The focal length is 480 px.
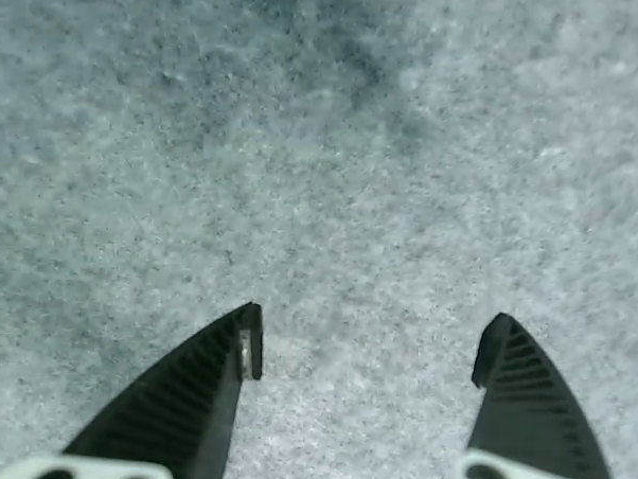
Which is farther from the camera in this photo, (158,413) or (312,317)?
(312,317)

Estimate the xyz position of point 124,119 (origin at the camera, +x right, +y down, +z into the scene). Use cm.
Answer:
(-6.5, -4.0, 16.1)

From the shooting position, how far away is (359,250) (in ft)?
0.589

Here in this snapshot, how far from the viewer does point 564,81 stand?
0.543ft

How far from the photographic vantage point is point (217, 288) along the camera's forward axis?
18.1 cm

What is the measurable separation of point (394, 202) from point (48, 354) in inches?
5.64

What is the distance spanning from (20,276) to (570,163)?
202mm

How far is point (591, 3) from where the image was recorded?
15.9 cm

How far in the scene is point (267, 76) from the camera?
159 millimetres

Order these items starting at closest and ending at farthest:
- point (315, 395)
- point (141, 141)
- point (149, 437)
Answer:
point (149, 437), point (141, 141), point (315, 395)

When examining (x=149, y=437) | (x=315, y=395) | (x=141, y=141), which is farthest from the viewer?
(x=315, y=395)

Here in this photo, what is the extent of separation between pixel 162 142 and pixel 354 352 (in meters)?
0.107

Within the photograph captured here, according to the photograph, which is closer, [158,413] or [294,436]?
[158,413]

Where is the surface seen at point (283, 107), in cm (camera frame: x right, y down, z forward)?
(-1.2, -4.5, 16.2)

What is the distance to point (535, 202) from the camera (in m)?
0.178

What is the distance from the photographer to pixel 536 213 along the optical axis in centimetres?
17.9

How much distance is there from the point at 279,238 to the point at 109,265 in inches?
2.47

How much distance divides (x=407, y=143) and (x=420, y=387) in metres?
0.099

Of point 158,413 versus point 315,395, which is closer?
point 158,413

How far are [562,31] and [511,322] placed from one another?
10.5cm

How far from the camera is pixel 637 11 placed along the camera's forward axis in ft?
0.527

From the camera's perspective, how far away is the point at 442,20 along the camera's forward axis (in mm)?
157

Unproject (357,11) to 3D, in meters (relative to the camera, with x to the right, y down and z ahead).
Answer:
(0.012, -0.074, 0.155)
